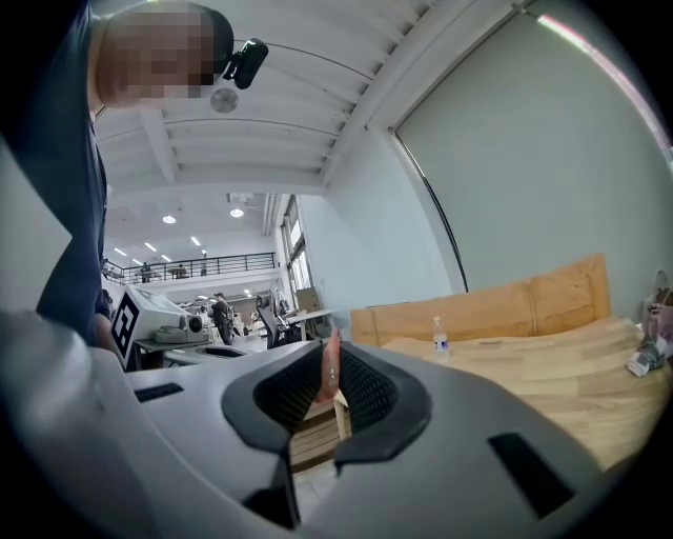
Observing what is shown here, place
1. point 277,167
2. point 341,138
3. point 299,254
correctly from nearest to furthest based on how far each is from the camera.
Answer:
point 341,138 → point 277,167 → point 299,254

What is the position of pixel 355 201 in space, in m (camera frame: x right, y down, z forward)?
(0.232, -0.721, 1.703)

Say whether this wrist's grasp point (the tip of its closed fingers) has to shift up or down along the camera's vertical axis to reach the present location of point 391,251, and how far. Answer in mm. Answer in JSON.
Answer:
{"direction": "up", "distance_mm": 180}

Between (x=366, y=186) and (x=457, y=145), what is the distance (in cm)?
91.2

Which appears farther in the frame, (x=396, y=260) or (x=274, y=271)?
(x=274, y=271)

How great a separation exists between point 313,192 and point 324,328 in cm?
219.6

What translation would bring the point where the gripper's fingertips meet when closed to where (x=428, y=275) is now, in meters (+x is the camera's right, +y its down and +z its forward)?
(0.667, 0.015, 0.923)

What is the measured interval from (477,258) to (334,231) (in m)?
1.707

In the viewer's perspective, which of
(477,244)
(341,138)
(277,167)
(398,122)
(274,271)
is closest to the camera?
(477,244)

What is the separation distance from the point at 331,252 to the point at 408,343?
1640 mm

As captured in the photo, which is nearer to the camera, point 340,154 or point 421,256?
point 421,256

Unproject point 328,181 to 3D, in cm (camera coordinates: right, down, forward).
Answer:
(-9.7, -122.1, 214.4)

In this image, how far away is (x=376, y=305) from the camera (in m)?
1.560

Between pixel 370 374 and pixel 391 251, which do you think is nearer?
pixel 370 374

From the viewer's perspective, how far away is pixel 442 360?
0.624 metres

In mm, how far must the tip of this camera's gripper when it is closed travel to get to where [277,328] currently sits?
2370

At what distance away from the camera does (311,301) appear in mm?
2754

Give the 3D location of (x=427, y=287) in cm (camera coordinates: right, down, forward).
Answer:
(66.1, 15.9, 104.1)

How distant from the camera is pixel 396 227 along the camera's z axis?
124.7cm

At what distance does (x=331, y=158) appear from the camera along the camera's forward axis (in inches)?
71.19

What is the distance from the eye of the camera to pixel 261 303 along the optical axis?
210.0cm

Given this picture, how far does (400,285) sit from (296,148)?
1963 millimetres

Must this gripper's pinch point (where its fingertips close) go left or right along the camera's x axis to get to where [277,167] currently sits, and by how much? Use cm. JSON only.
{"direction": "left", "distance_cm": 77.8}

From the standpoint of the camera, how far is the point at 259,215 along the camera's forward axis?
6036mm

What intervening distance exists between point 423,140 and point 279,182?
5.518ft

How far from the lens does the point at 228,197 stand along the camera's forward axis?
4669mm

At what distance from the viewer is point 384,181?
1301mm
